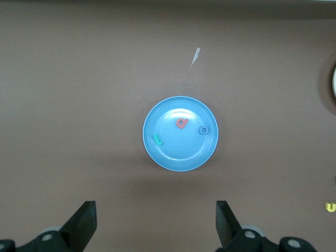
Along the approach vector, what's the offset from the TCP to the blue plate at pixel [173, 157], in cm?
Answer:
about 38.6 cm
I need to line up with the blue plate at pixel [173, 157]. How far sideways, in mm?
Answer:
right by 20 mm
